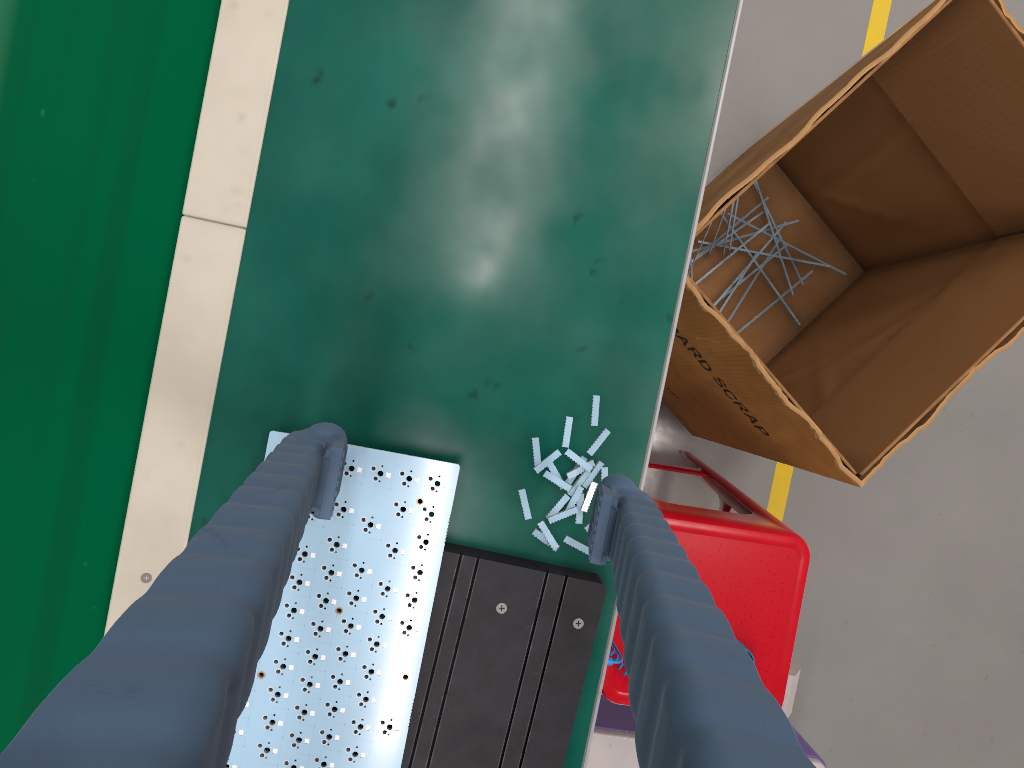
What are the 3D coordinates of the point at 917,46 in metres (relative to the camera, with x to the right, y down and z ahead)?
(0.607, -0.505, 0.748)

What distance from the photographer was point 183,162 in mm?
341

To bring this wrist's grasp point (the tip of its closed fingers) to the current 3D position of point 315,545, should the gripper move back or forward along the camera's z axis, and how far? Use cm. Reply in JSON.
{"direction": "forward", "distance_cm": 3.3}

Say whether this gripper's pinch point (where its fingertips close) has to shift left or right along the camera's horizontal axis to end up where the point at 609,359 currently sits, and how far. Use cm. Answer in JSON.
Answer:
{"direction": "right", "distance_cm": 9.6}

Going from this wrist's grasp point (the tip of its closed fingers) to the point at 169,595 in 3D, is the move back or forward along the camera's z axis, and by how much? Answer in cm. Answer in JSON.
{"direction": "back", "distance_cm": 19.8}

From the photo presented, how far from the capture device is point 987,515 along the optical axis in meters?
1.219

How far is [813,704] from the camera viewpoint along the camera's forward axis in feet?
3.932

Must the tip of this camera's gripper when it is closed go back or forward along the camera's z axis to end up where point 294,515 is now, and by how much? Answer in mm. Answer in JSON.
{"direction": "back", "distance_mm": 133}

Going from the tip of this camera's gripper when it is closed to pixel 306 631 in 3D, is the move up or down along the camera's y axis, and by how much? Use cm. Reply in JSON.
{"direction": "down", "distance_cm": 10.1}

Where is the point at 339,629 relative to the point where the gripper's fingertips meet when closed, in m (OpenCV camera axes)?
(-0.090, 0.100, 0.036)

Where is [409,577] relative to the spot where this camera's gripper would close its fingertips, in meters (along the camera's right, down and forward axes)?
(-0.044, 0.067, 0.039)

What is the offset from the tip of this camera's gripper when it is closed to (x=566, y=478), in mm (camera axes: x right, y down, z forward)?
(64, 6, 68)

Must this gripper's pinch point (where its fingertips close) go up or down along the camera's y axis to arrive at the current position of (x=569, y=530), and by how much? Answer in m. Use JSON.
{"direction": "down", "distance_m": 0.044}

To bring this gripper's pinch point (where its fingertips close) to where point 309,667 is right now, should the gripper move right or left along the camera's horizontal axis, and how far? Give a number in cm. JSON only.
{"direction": "left", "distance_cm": 10.9}

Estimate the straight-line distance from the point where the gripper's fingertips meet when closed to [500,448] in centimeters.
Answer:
6.7

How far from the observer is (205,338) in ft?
1.111

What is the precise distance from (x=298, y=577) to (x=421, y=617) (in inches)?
3.36

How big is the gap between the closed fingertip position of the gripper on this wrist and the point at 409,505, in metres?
0.060

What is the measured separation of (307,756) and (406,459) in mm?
209
